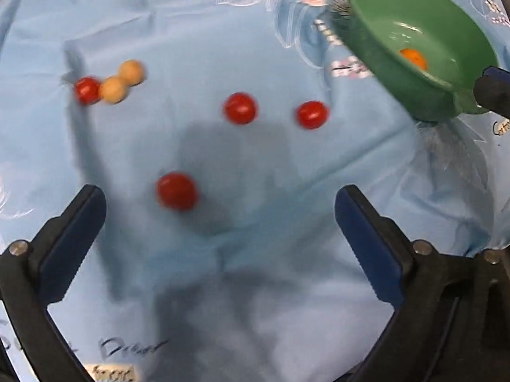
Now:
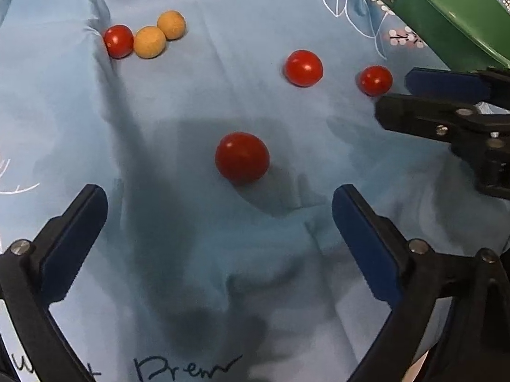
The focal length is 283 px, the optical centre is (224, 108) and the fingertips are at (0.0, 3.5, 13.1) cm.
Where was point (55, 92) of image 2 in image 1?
[39, 137]
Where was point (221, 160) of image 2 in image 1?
[158, 195]
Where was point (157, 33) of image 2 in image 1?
[119, 82]
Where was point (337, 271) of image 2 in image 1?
[241, 285]
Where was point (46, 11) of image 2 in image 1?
[31, 62]
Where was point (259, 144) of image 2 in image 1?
[191, 180]
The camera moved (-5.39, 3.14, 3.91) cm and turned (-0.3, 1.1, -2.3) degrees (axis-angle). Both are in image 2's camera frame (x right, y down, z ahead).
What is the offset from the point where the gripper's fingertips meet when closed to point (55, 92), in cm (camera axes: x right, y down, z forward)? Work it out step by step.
Match in image 1: (39, 137)
Lens distortion: too large to triangulate
Depth by eye ≈ 19.1 cm
Right of the camera ≈ -13.1 cm
Down from the camera ≈ -1.2 cm
Offset = (right, down, depth) − fingertips = (-13.1, -1.2, 19.1) − (0.0, 3.5, 13.1) = (-13.1, -4.7, 6.0) cm
Between the fingers? no
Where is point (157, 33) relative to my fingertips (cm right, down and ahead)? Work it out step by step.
Match in image 1: (119, 82)
Lens distortion: too large to triangulate
Depth by eye ≈ 22.0 cm
Right of the camera ≈ -5.4 cm
Down from the camera ≈ -6.1 cm
Offset = (right, down, depth) − fingertips = (-5.4, -6.1, 22.0) − (0.0, 3.5, 13.1) = (-5.4, -9.6, 8.9) cm
Between the fingers? no
